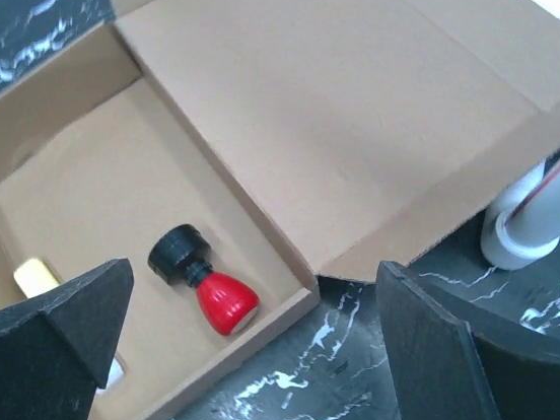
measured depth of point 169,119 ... 37.0 centimetres
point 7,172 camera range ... 37.9 centimetres
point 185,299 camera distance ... 31.8 centimetres
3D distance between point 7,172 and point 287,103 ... 26.0 centimetres
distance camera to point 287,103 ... 29.4 centimetres
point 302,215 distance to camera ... 26.2 centimetres
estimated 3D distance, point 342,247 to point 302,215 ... 3.0 centimetres
